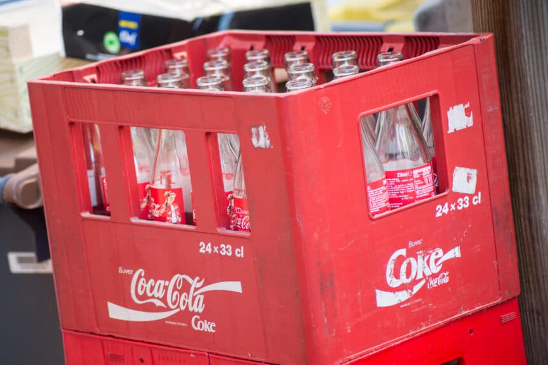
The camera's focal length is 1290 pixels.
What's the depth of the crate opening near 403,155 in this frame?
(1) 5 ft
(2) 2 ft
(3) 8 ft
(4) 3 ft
1
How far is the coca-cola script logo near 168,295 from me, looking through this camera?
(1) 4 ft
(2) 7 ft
1
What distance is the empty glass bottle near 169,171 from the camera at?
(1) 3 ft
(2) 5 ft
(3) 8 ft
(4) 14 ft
2
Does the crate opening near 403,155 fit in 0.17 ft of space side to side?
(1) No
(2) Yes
1
